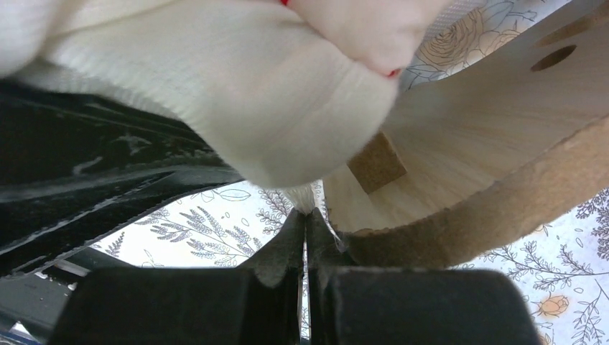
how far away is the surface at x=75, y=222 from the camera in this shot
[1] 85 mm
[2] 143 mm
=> 1
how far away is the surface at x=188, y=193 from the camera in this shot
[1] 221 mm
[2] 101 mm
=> 2
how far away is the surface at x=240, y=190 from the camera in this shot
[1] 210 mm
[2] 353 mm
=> 1
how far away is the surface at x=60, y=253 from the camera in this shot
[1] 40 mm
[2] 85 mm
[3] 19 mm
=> 2
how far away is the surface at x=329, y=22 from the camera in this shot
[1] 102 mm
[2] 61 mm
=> 2
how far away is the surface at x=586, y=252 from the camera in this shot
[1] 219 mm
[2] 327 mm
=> 1
